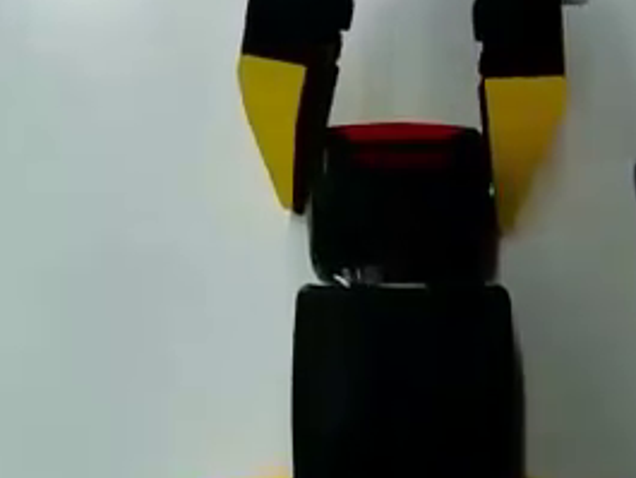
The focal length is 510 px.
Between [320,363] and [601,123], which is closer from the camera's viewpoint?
[320,363]

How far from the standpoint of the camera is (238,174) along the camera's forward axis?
0.168 m

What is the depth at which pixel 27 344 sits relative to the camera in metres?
0.152

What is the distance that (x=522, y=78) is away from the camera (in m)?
0.116

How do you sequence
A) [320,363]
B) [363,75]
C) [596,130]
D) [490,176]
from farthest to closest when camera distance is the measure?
[363,75] > [596,130] > [490,176] > [320,363]

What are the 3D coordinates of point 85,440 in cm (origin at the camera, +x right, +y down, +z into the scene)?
(-7.3, 6.0, 13.5)

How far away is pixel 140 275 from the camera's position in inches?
6.18

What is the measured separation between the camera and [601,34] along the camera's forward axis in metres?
0.176

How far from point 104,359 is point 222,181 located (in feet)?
0.227

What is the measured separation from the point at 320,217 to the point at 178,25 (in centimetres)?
13.5

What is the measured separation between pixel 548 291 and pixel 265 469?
0.307ft

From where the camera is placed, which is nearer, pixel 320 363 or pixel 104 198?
pixel 320 363

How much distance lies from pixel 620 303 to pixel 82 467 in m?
0.169

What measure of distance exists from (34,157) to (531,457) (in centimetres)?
21.0

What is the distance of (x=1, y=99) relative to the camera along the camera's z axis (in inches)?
8.35

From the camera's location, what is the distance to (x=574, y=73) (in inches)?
6.63

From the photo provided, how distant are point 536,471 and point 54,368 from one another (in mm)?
148

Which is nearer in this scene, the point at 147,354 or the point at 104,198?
the point at 147,354

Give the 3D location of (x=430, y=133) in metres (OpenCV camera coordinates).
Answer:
(0.030, -0.029, 0.134)

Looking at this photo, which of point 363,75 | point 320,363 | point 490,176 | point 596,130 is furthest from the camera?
point 363,75

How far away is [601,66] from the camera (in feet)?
0.554

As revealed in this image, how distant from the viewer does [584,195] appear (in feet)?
0.479

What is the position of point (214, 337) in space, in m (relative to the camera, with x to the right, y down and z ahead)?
(-0.030, 0.028, 0.144)
